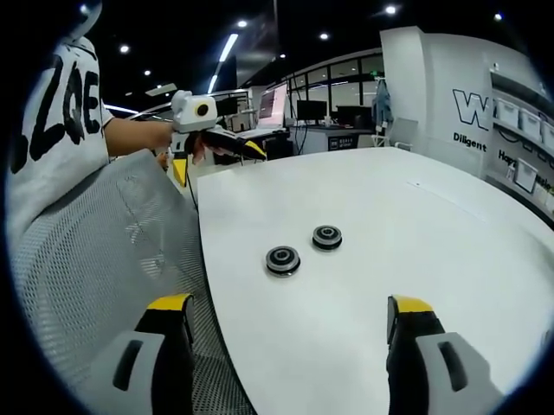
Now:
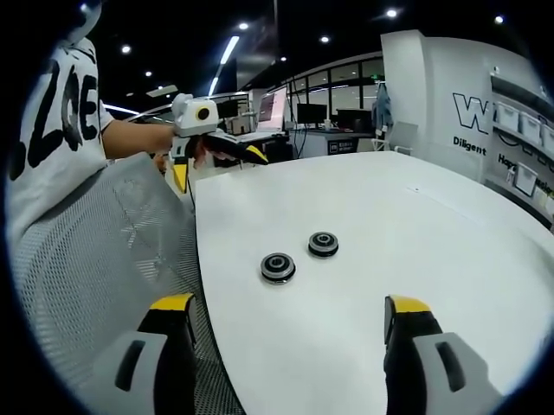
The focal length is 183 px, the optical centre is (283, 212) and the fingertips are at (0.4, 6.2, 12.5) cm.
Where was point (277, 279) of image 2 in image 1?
[282, 272]
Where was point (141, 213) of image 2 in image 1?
[144, 210]
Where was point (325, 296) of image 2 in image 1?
[330, 288]
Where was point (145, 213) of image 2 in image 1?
[148, 210]
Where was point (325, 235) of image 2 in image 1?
[328, 228]
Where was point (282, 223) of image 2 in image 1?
[285, 217]
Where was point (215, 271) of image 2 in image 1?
[220, 266]
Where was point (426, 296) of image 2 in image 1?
[426, 292]
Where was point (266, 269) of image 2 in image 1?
[271, 262]
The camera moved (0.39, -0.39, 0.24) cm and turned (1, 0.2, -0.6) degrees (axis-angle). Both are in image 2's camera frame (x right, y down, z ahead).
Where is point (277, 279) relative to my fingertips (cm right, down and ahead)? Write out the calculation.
Match in image 1: (282, 272)
Lens distortion: small
With the camera's turn undone = (282, 272) rotated by (-1, -0.2, 0.6) degrees = (281, 276)
Shift in x = 281 - 277 = 4 px, too small to triangulate
Depth ~ 21.0 cm
Right of the camera ~ -0.8 cm
Down from the camera ~ 8.1 cm
From the fingertips = (right, down, depth) - fingertips = (-0.8, 8.1, 21.0) - (0.4, 6.2, 12.5) = (-1.2, 1.9, 8.5) cm
If I closed now, would that point be between the fingertips? no
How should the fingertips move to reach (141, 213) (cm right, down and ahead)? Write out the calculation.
Match in image 1: (144, 210)
Lens distortion: too large to triangulate
Depth ~ 21.5 cm
Right of the camera ~ -21.5 cm
Down from the camera ~ 0.1 cm
From the fingertips = (right, down, depth) - fingertips = (-21.5, 0.1, 21.5) - (0.4, 6.2, 12.5) = (-21.9, -6.1, 9.0) cm
If I closed now, would that point be between the fingertips? no
